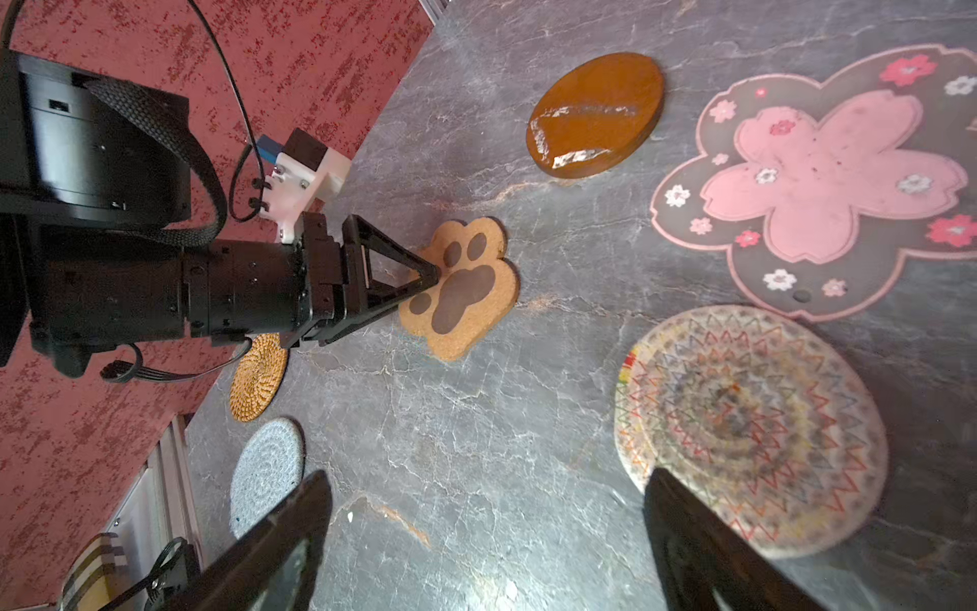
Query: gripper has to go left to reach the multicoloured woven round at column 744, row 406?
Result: No.
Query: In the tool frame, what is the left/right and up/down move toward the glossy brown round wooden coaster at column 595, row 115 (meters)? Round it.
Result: It's 0.09 meters to the right and 0.08 meters up in the gripper's frame.
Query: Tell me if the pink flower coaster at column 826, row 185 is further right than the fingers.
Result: Yes.
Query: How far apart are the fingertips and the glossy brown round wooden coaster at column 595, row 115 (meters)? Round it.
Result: Estimated at 0.27 meters.
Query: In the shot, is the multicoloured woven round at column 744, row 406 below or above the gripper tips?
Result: In the shot, the multicoloured woven round at column 744, row 406 is above the gripper tips.
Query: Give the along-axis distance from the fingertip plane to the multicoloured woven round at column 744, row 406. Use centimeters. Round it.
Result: Around 6 centimeters to go.
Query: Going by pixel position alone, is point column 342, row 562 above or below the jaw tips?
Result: In the frame, point column 342, row 562 is below the jaw tips.
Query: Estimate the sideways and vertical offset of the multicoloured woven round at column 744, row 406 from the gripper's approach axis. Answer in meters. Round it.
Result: Aligning the claw with the multicoloured woven round at column 744, row 406 in the tool frame takes 0.13 meters to the right and 0.03 meters down.
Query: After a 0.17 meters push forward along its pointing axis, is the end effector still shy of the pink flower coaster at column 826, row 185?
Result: No.
